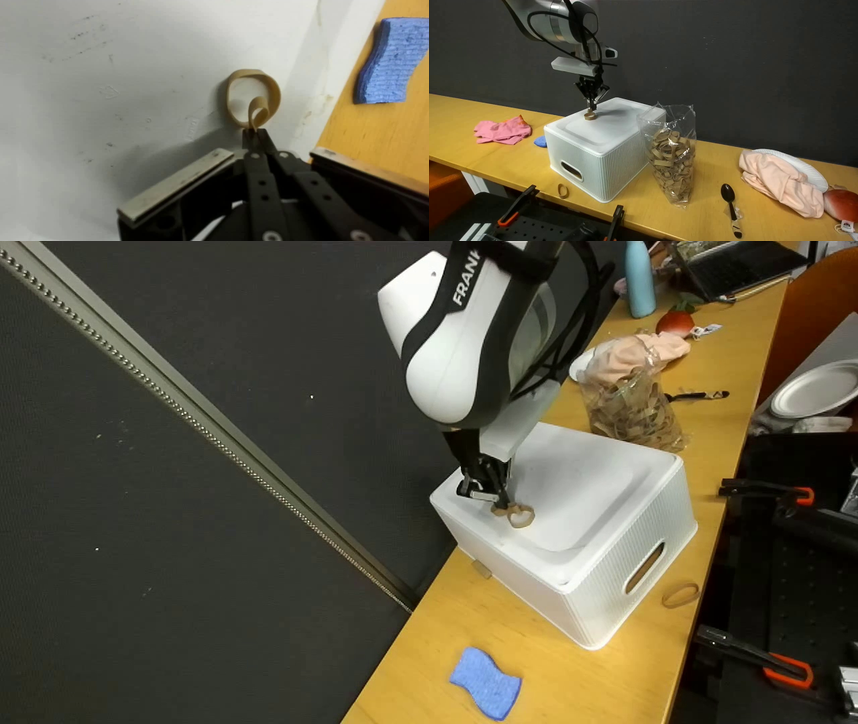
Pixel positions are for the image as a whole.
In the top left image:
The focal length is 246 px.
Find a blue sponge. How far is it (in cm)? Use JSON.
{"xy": [392, 64], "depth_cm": 32.0}
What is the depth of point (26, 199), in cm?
20.5
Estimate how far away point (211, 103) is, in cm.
18.5
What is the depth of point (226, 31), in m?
0.17
